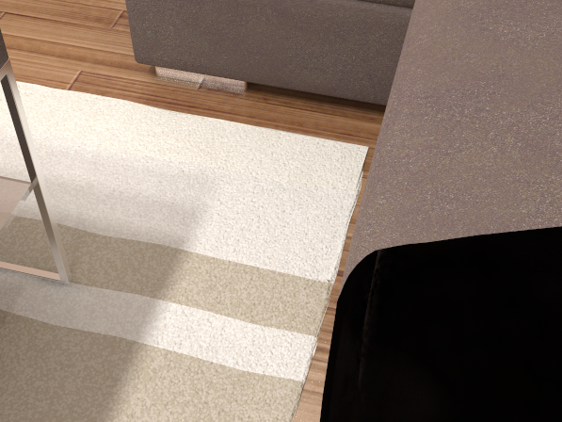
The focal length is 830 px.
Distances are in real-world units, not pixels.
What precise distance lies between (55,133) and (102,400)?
0.67 meters

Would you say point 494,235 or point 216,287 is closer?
point 494,235

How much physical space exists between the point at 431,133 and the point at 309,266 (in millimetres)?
624

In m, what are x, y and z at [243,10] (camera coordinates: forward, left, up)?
(1.70, 0.08, 0.41)

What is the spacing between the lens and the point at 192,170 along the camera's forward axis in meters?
1.72

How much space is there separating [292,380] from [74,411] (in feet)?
1.16

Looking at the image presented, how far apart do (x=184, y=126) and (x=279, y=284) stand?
47 cm

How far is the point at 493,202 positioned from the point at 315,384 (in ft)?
1.98

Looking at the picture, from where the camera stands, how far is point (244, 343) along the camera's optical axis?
1.44 metres

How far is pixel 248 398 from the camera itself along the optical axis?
137cm

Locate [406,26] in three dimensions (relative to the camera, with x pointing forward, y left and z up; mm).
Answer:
(1626, -246, 362)

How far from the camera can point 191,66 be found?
1.85m

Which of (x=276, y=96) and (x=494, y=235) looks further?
(x=276, y=96)

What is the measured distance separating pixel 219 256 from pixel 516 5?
71 centimetres

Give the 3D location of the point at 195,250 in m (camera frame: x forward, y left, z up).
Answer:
(1.58, 0.16, -0.07)

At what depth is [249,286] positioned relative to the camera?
1.52 meters

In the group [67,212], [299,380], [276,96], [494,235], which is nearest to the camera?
[494,235]

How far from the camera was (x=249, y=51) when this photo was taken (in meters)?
1.77

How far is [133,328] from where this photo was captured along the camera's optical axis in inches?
57.2

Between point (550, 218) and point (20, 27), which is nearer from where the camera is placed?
point (550, 218)

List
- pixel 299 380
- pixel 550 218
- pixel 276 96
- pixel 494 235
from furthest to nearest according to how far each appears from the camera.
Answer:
1. pixel 276 96
2. pixel 299 380
3. pixel 494 235
4. pixel 550 218

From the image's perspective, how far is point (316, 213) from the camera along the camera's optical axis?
5.39 ft

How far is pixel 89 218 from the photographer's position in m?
1.63
